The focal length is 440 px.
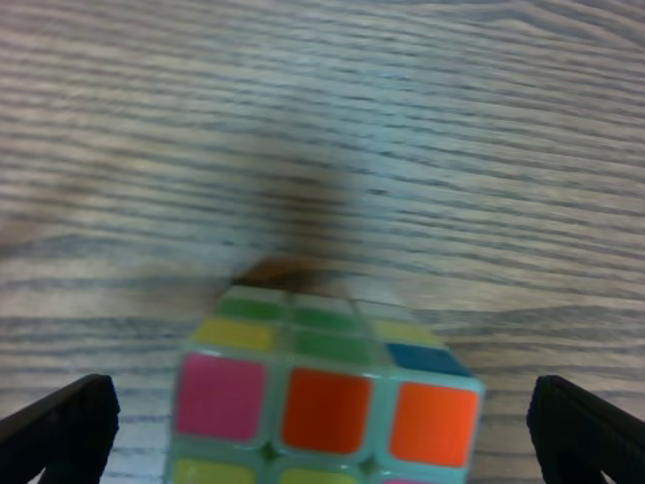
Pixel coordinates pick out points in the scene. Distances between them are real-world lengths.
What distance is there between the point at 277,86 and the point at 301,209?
0.036 metres

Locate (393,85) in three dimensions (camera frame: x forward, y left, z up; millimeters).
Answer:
(128, -21, 46)

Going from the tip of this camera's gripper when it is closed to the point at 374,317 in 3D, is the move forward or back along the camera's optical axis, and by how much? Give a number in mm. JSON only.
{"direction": "forward", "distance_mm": 24}

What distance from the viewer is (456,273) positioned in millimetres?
134

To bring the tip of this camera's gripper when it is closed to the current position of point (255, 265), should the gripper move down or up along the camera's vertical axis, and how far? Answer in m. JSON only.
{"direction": "up", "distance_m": 0.027}

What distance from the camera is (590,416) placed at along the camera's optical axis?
0.246ft

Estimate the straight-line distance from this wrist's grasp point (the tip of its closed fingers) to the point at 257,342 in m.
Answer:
0.023

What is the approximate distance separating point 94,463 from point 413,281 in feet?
0.307

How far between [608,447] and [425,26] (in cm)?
11.3

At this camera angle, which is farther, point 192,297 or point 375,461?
point 192,297

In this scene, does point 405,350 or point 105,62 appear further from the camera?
point 105,62

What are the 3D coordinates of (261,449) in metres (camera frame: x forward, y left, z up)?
(0.078, 0.011, -0.037)

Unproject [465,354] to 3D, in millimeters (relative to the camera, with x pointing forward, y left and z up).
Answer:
(137, -45, -35)

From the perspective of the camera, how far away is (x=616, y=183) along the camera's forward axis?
0.439 ft

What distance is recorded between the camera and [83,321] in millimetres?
130

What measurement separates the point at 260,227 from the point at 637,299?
120mm

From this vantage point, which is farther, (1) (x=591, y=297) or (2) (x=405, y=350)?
(1) (x=591, y=297)

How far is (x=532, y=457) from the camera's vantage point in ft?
0.463

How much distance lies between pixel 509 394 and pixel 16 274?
0.513 ft

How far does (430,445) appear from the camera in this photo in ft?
0.260

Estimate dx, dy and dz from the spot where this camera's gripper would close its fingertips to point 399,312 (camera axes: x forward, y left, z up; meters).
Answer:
(0.040, -0.025, 0.013)

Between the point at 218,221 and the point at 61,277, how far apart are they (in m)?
0.050

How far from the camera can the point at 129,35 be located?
124 mm

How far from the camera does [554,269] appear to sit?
0.136m

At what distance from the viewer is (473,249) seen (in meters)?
0.134
